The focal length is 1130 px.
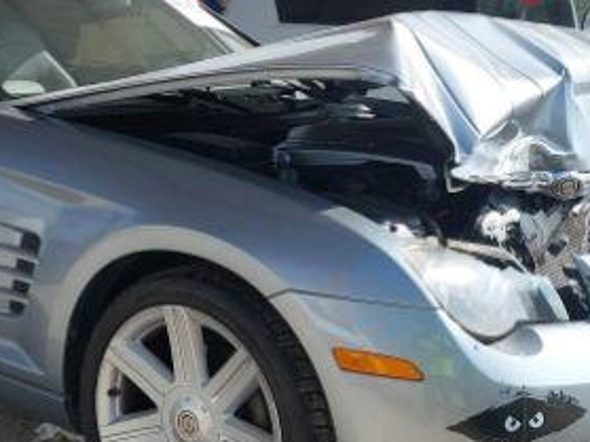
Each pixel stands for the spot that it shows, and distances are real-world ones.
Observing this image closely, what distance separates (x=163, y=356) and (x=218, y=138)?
72 cm

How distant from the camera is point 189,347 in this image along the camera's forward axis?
277 cm

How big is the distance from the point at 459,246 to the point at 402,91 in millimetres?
420

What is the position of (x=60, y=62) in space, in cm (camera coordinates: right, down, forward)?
(-76, -52, 367)

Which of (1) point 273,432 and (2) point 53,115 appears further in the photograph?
(2) point 53,115

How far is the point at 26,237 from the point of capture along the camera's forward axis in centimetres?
304

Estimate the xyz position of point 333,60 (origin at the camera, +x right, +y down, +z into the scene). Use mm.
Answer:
(87, -377, 2716)

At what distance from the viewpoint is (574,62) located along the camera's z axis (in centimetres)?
334

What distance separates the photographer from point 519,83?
3.01 metres

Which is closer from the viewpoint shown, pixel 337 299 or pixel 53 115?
pixel 337 299

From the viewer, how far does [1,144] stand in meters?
3.16

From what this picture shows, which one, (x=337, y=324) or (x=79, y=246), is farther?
(x=79, y=246)

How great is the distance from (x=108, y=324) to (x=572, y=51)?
1599mm

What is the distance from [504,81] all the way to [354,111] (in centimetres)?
58

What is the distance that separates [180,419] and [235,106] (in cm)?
107

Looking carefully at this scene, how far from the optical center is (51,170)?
3036mm

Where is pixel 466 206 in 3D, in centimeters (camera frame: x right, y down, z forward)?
(47, -4, 317)

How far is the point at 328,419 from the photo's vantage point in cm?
255

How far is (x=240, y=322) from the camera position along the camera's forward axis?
8.59ft

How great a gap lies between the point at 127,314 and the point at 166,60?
1.46 meters

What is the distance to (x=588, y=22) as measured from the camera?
4.98m
